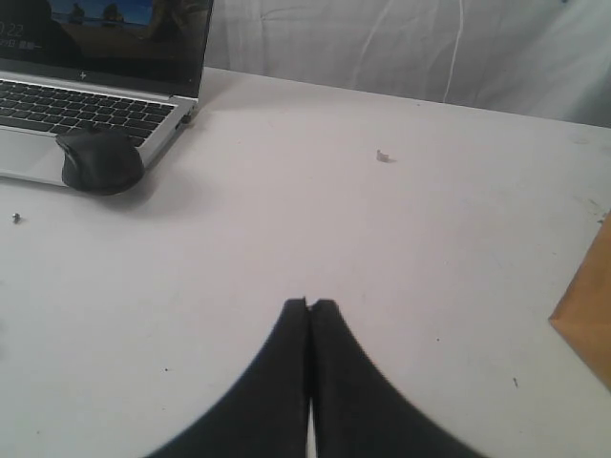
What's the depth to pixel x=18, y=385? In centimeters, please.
28.0 cm

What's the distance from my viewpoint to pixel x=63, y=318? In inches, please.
12.7 in

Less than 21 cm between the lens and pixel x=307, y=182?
No

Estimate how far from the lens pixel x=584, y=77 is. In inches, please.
26.8 in

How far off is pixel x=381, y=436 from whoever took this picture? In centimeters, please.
6.3 cm

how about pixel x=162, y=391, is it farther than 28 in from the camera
No

